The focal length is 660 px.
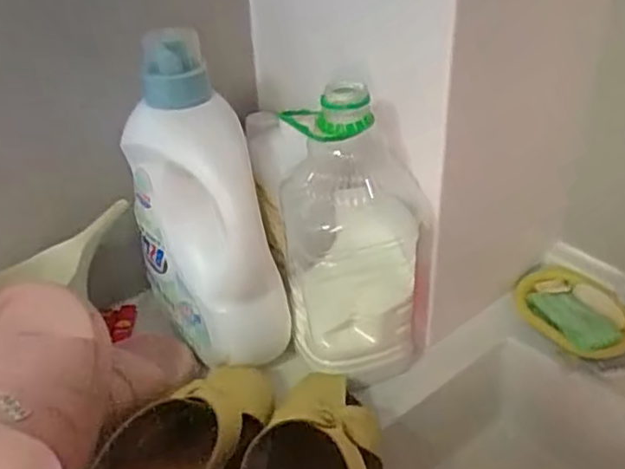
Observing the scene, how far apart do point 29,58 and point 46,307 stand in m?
0.222

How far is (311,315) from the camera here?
0.597 metres

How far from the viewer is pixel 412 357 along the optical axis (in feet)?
2.104

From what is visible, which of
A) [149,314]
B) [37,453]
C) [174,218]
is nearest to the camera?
[37,453]

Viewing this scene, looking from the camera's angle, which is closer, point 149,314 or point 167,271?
point 167,271

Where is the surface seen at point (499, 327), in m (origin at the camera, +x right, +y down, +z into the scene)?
(0.196, 0.097, 0.689)

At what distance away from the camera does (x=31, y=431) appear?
46.5cm

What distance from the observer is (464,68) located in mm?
722

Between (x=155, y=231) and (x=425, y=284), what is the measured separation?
0.855 ft

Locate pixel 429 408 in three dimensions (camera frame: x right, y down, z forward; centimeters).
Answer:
(12.6, 18.7, 70.7)

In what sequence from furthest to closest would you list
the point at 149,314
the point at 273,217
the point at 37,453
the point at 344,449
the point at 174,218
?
the point at 149,314
the point at 273,217
the point at 174,218
the point at 344,449
the point at 37,453

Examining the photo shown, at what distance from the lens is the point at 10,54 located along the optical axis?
23.04 inches

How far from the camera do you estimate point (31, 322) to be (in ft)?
1.716

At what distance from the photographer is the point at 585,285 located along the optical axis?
71.2 centimetres

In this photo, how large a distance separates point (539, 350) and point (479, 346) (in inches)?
2.42

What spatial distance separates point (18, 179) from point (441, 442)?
1.809 ft

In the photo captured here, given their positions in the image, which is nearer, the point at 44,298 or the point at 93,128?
the point at 44,298

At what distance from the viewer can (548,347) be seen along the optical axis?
679mm

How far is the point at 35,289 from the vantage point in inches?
21.59

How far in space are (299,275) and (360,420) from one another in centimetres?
13.6

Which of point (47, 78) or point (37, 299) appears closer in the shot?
point (37, 299)

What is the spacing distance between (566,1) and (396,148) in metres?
0.285

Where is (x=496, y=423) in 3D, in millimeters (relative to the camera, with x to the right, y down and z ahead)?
(196, 201, 698)
